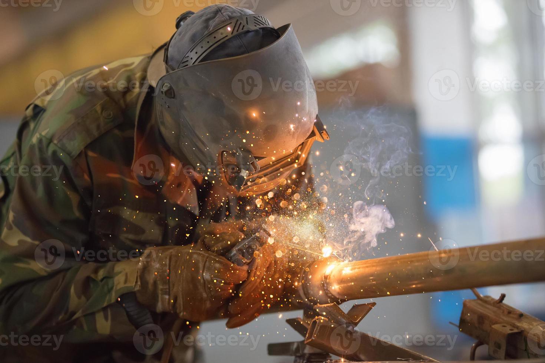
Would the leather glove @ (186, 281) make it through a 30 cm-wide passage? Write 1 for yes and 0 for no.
1
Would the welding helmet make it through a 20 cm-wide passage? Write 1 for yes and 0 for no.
0
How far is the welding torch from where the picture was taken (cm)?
~107.4 cm
